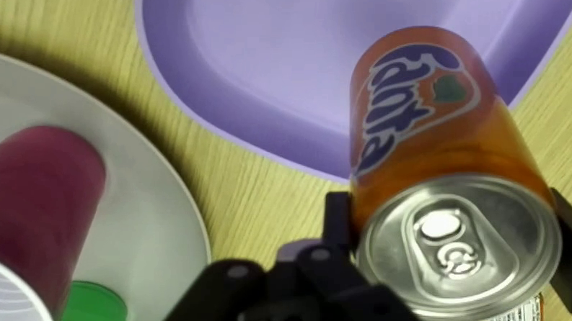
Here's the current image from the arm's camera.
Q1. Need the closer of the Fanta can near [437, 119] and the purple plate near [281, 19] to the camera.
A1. The Fanta can.

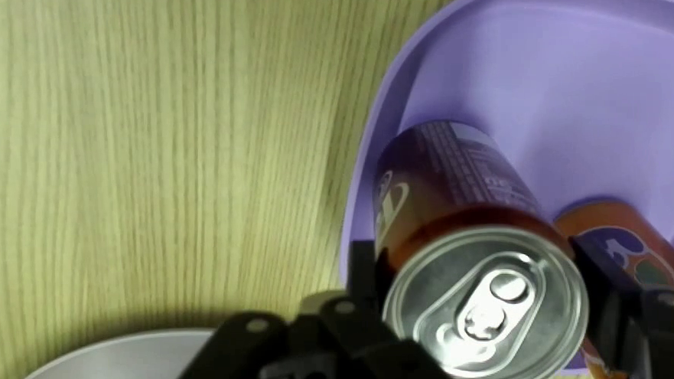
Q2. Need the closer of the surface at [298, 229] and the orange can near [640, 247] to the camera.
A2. The orange can near [640, 247].

